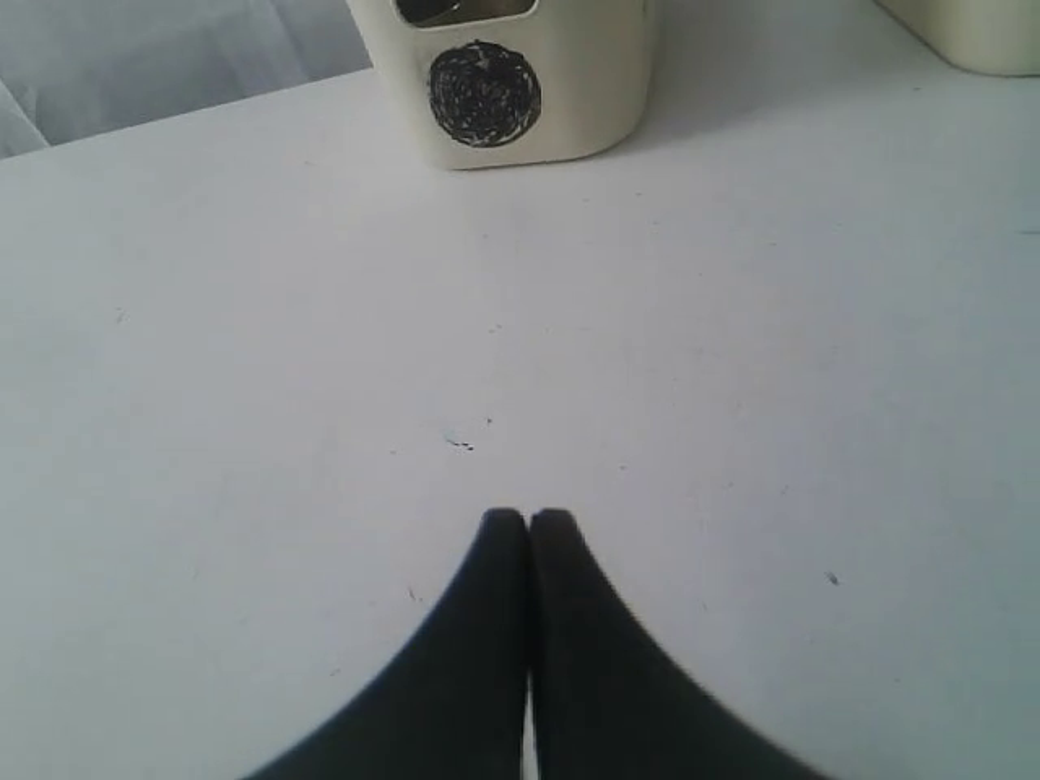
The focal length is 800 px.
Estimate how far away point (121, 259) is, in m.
0.521
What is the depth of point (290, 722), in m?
0.253
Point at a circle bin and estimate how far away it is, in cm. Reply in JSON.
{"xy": [512, 83], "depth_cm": 45.0}
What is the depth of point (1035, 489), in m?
0.255
